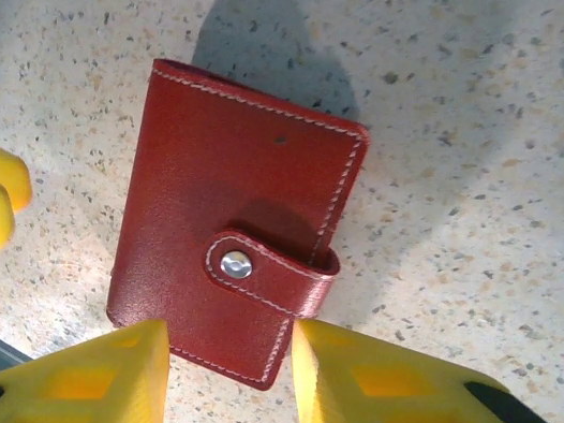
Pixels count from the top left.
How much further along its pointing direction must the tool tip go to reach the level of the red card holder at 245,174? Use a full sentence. Measured along the approach axis, the fingertips are short of the red card holder at 245,174 by 50 mm.
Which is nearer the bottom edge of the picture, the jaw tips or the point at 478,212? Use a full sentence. The jaw tips are nearer the bottom of the picture than the point at 478,212.
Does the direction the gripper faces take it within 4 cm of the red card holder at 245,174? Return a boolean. True
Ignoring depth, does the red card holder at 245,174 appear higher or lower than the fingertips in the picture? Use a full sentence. In the picture, the red card holder at 245,174 appears higher than the fingertips.
